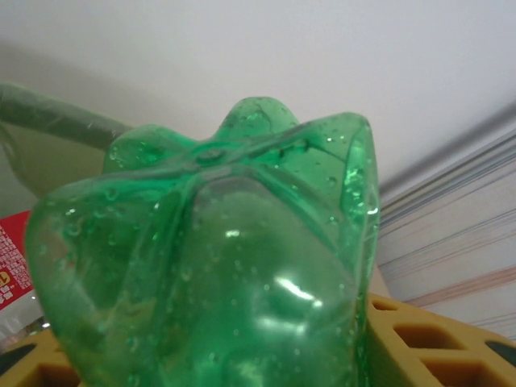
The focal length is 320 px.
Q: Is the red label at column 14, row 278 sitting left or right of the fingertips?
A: Left for the red label at column 14, row 278.
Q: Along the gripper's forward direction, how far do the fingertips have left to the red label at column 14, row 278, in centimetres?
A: About 1.8 centimetres.
